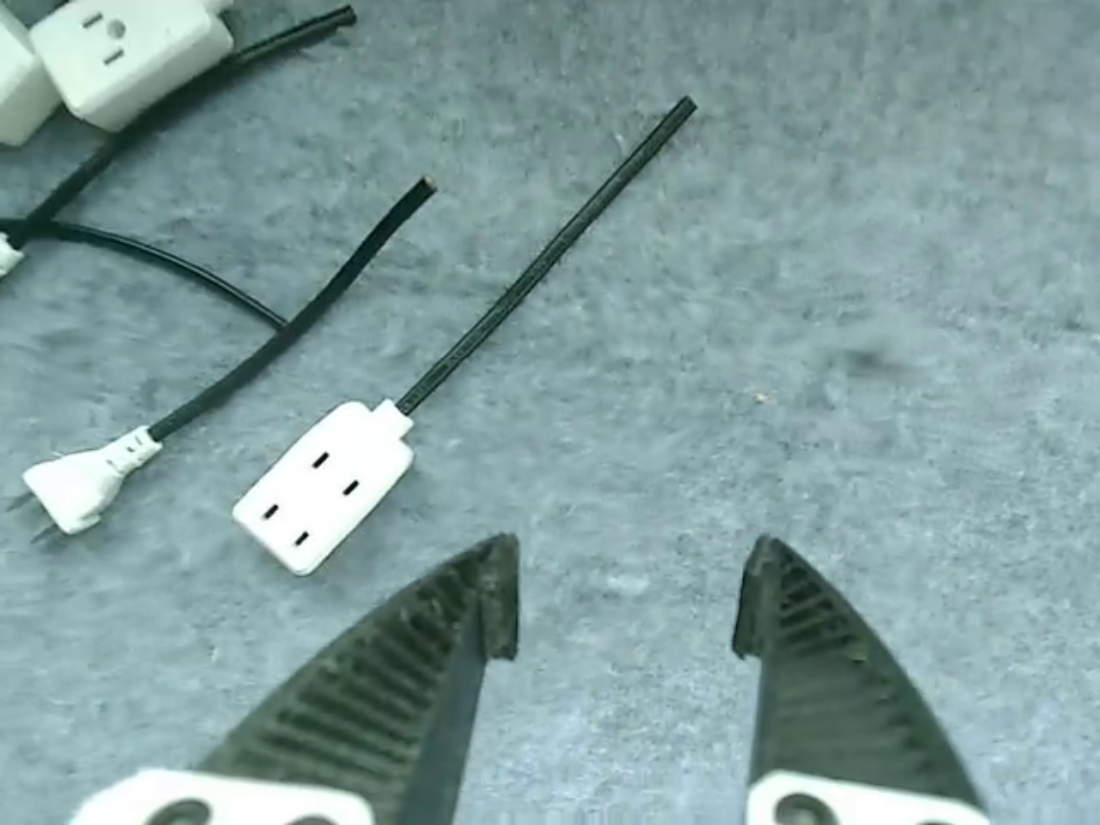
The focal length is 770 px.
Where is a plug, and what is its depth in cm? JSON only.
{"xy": [78, 480], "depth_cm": 23.9}
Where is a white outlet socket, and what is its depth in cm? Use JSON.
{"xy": [322, 488], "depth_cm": 22.8}
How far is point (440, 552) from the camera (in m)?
0.25
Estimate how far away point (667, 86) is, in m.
0.24
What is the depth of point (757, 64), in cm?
23.7
